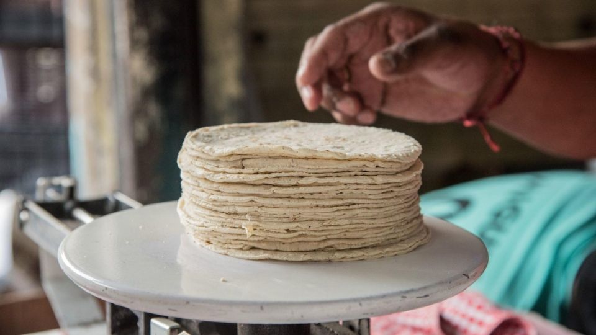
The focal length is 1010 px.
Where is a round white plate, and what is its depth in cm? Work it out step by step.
Location: (257, 285)
Opposite edges: (61, 263), (471, 282)
Span in pixels = √((471 − 61)² + (282 − 263)²) = 410 px
Physical span ≈ 24.0 cm
Depth = focal length × physical span / span in pixels = 1010 × 24.0 / 410 = 59.1 cm
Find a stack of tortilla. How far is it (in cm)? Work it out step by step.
Location: (302, 191)
Opposite edges: (183, 185), (418, 196)
Span in pixels = √((418 − 183)² + (196 − 185)²) = 235 px
Physical span ≈ 15.0 cm
Depth = focal length × physical span / span in pixels = 1010 × 15.0 / 235 = 64.5 cm
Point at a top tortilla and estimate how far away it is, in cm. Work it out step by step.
Location: (303, 141)
Opposite edges: (184, 139), (419, 144)
Span in pixels = √((419 − 184)² + (144 − 139)²) = 235 px
Physical span ≈ 15.8 cm
Depth = focal length × physical span / span in pixels = 1010 × 15.8 / 235 = 67.9 cm
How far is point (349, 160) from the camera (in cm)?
63.3
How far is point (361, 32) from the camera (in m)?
0.94
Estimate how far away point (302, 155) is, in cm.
62.4
